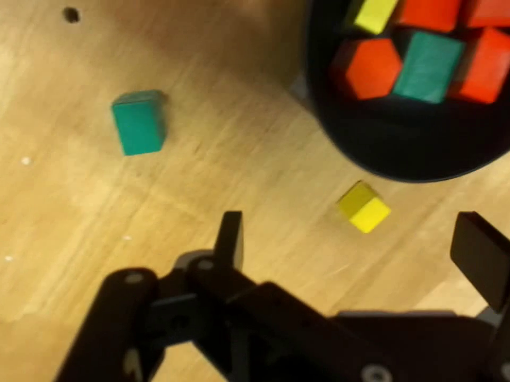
Input: Checking: how far is the black bowl from my camera right now?
a. 19 in
b. 10 in
Output: b.
Input: Would you say the yellow cube at x=365, y=209 is wider than 0.9 in?
a. No
b. Yes
Output: b.
Input: Estimate depth: the green cube at x=138, y=124.
a. 9 in
b. 5 in
c. 18 in
d. 3 in
Output: a.
